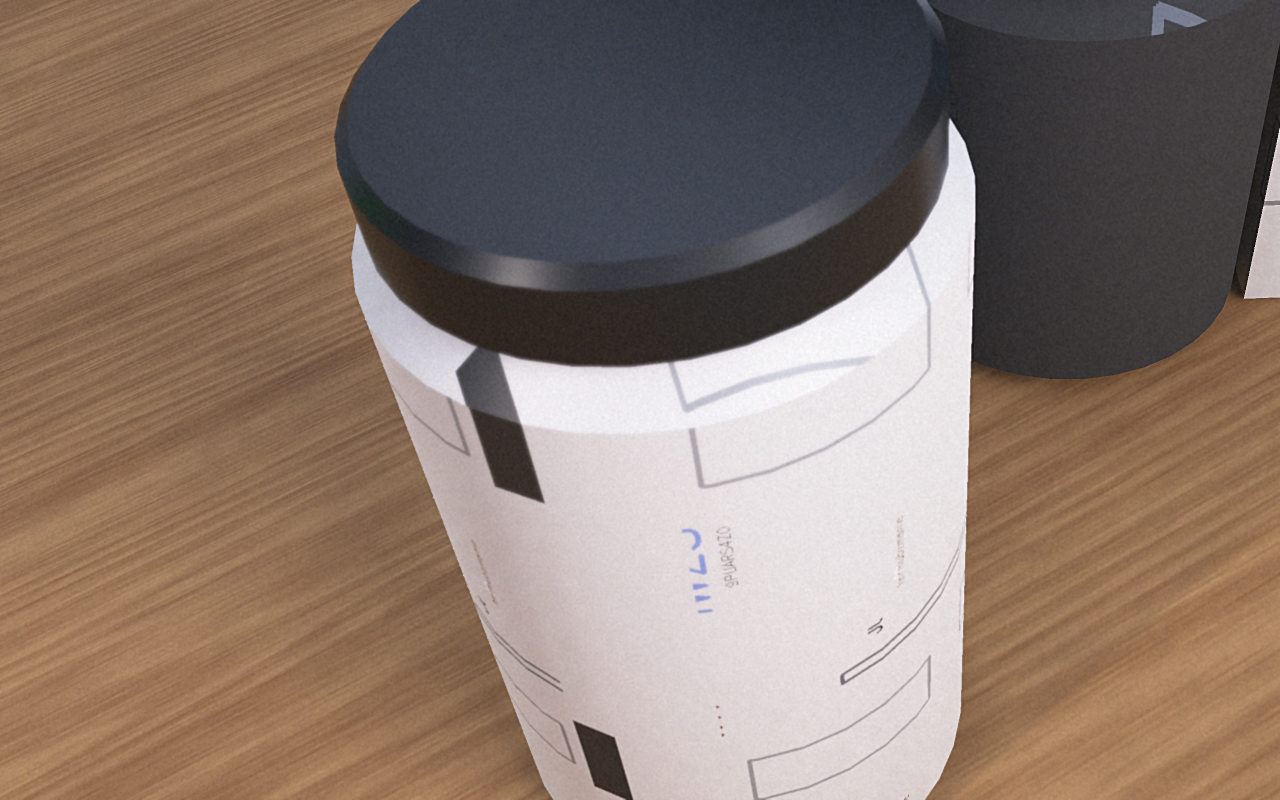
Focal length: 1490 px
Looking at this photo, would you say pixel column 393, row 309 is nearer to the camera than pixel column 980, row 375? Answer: Yep
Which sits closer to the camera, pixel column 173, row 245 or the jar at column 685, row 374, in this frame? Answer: jar at column 685, row 374
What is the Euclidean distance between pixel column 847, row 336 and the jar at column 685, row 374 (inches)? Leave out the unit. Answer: 0.7
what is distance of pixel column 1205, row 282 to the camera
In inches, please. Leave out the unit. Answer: 11.6
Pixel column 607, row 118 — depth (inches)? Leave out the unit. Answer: 6.5
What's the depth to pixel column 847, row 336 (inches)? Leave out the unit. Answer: 6.3
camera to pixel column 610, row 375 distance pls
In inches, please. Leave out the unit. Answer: 6.3
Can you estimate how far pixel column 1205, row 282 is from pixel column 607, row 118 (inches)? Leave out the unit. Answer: 6.8
